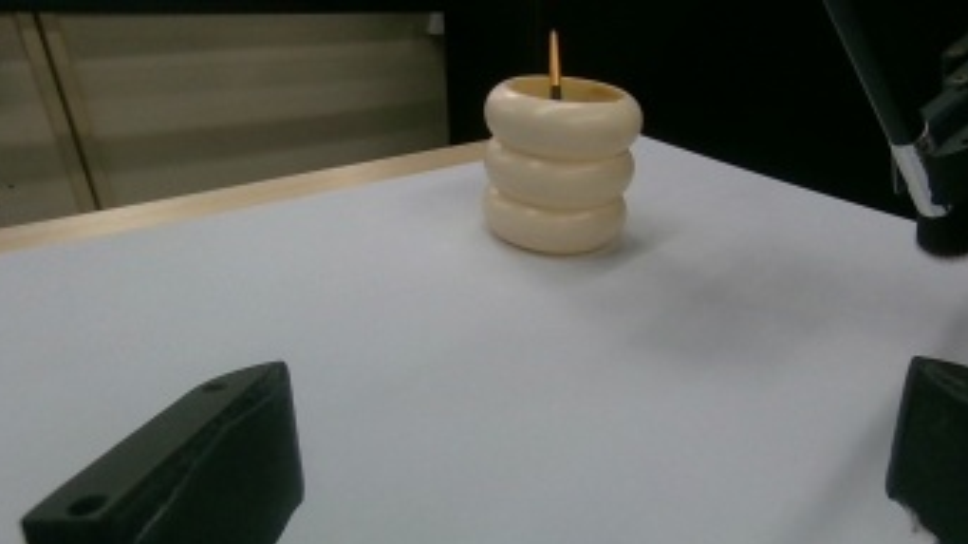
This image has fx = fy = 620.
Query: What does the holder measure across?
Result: I'd estimate 97 mm.
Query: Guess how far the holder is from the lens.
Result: 381 mm from the camera.
